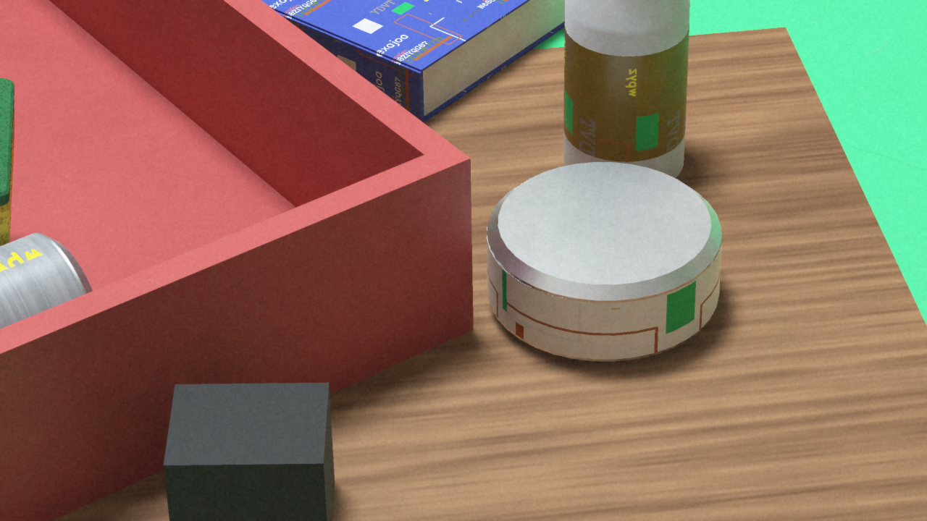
viewer distance to the block seen at (250,453) - 33 inches
the can seen at (603,262) range from camera - 37 inches
the surface at (600,77) z distance from camera - 39 inches
range to the surface at (551,2) - 44 inches
camera-to-surface at (6,276) distance - 35 inches
3D distance between the block seen at (250,453) and the can seen at (603,262) - 6 inches
depth at the surface at (116,239) - 40 inches
straight-line distance the surface at (6,276) to the surface at (242,74) - 6 inches
